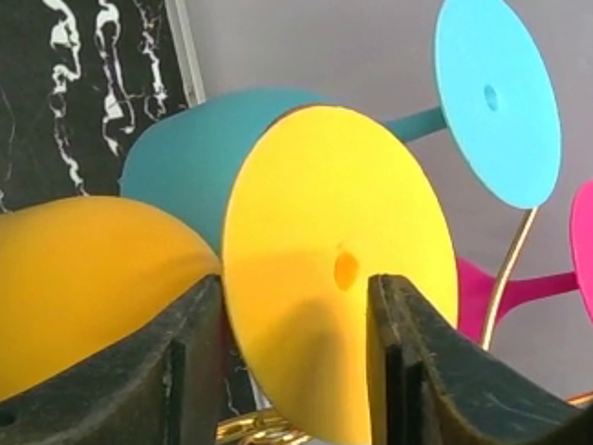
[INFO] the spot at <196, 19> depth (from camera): 65.0cm
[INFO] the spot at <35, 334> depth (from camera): 20.3cm
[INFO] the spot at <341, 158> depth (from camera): 16.0cm
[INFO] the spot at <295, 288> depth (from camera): 14.4cm
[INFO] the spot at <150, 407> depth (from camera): 8.5cm
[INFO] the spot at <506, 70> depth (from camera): 23.9cm
